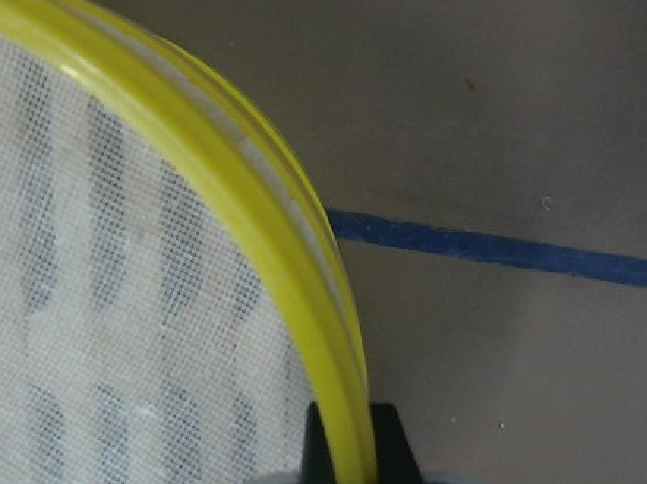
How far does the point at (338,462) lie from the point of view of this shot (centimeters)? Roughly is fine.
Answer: 12 cm
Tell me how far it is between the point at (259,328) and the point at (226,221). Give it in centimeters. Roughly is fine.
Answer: 4 cm
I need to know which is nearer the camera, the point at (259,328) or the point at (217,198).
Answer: the point at (217,198)
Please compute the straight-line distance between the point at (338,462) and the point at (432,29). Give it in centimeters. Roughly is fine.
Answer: 15 cm
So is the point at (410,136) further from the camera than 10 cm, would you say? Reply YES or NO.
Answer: YES
